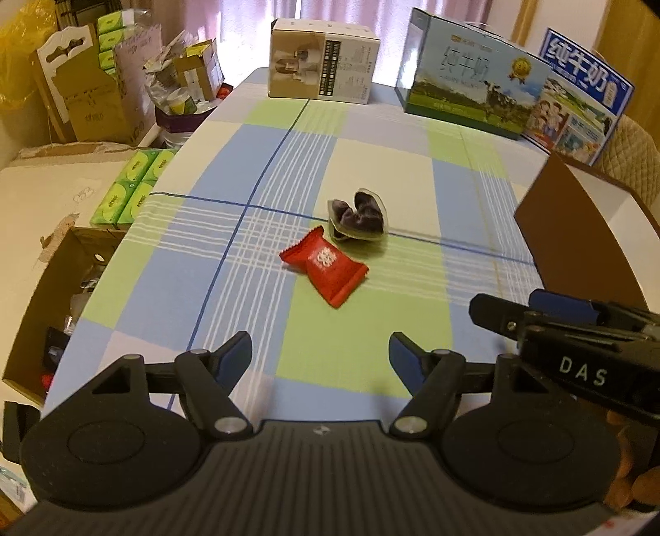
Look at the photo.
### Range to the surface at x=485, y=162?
~44.7 cm

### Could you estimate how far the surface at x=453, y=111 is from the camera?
~49.4 cm

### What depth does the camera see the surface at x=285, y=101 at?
~47.7 cm

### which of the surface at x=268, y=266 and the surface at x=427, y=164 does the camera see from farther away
the surface at x=427, y=164

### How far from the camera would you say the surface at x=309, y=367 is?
~22.5 cm

